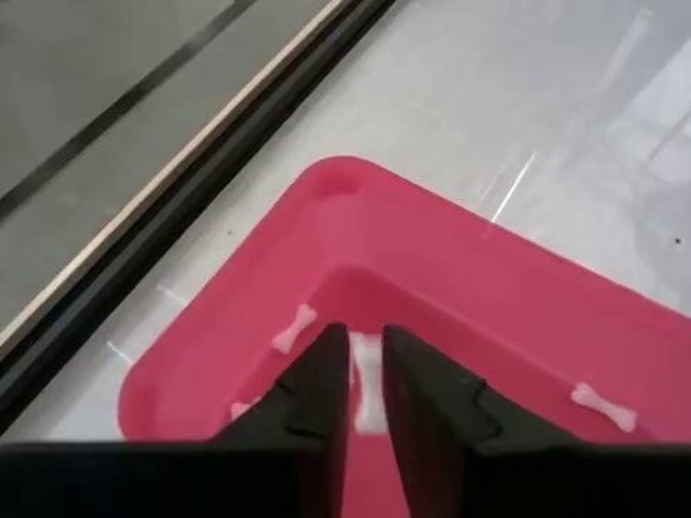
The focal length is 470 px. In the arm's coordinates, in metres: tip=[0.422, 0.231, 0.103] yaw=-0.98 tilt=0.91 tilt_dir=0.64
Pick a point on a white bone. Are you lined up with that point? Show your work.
White bone: at (370, 384)
Where the gripper would land, going straight down: (364, 435)
Offset right in the image ≈ 0.004 m
Offset up in the image ≈ 0.020 m
Image right, in the arm's axes = (cos(yaw), sin(yaw)) = (cos(-0.98), sin(-0.98)) = (0.557, -0.830)
Image up, in the arm's axes = (-sin(yaw), cos(yaw)) = (0.830, 0.557)
Move = offset right · image right + offset up · image up = 0.004 · (0.557, -0.830) + 0.020 · (0.830, 0.557) = (0.019, 0.008) m
Goal = tip + move = (0.422, 0.231) + (0.019, 0.008) = (0.441, 0.239) m
Length of the move = √(0.019² + 0.008²) = 0.021 m
Lined up (within 0.02 m)? 0.021 ≥ 0.02, so no
